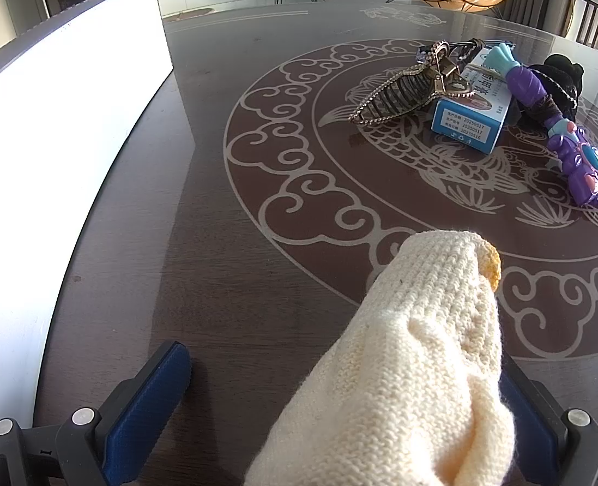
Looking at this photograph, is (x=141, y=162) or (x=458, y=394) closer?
(x=458, y=394)

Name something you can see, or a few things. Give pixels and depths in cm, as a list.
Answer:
- rolled cream knit cloth [409, 362]: 6.5 cm
- tabletop [240, 297]: 13.8 cm

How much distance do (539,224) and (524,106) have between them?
0.313ft

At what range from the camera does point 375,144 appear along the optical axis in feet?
0.628

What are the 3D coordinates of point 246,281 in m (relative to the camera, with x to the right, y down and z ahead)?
(-0.022, 0.016, 0.142)

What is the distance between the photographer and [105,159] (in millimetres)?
195

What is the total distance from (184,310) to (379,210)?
0.101 meters

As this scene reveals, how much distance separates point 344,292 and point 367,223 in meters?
0.038

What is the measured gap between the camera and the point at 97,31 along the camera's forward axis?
15.8cm

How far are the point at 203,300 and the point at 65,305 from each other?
3.21 inches

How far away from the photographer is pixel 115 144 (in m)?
0.207

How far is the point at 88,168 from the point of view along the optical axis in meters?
0.175

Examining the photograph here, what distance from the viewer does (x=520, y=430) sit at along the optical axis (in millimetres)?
67

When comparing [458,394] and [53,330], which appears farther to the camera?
[53,330]

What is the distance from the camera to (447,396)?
6.0 centimetres

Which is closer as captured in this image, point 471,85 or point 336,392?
point 336,392

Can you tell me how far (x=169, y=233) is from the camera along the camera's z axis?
0.535ft

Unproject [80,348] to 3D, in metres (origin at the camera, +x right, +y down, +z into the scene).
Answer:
(-0.104, 0.048, 0.128)
